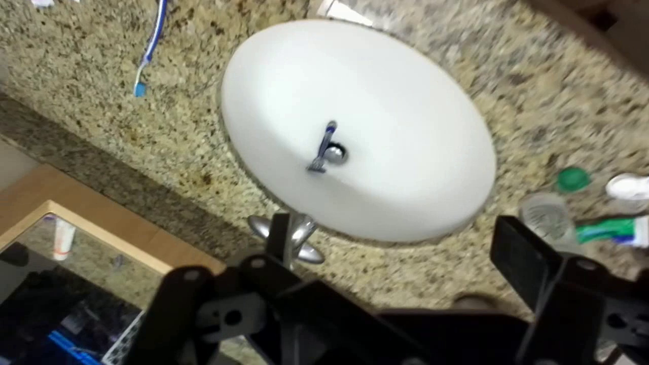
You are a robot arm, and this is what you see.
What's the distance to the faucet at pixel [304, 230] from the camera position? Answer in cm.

55.4 cm

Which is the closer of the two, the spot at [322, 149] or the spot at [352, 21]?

The spot at [352, 21]

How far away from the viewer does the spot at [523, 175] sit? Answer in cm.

47.1 cm

